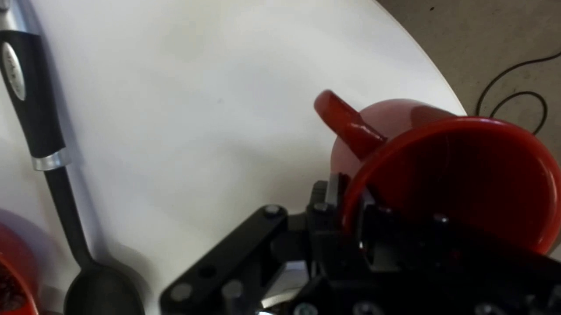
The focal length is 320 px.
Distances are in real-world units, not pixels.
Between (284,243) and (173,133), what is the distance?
0.650ft

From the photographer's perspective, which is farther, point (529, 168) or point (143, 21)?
point (143, 21)

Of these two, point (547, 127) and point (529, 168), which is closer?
point (529, 168)

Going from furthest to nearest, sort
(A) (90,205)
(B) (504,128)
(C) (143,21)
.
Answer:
(A) (90,205) > (C) (143,21) > (B) (504,128)

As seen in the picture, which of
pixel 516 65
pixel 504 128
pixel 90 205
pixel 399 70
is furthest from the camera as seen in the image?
pixel 516 65

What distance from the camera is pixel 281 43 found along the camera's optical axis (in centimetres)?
25.7

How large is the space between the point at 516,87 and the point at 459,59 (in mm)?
258

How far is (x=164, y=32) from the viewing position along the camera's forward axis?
0.249 m

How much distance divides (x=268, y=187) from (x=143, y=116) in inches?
4.93

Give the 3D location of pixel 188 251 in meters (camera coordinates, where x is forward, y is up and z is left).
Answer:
(0.319, -0.092, 0.092)

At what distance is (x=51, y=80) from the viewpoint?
254 mm

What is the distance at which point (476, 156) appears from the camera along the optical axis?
184 mm

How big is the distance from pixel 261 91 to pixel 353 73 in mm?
77

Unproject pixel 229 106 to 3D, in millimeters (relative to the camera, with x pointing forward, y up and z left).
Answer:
(272, 44, 43)

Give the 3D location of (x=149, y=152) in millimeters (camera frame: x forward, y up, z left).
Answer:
(281, 5, 115)

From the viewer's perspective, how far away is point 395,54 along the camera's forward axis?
265 millimetres

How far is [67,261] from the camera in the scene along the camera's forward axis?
31.5 cm

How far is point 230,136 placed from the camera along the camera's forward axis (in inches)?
11.04

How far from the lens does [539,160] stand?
0.462 feet

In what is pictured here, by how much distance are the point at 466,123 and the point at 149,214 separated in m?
0.271

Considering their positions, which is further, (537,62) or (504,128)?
(537,62)

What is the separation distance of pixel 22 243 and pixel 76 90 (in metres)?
0.151

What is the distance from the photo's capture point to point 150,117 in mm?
271
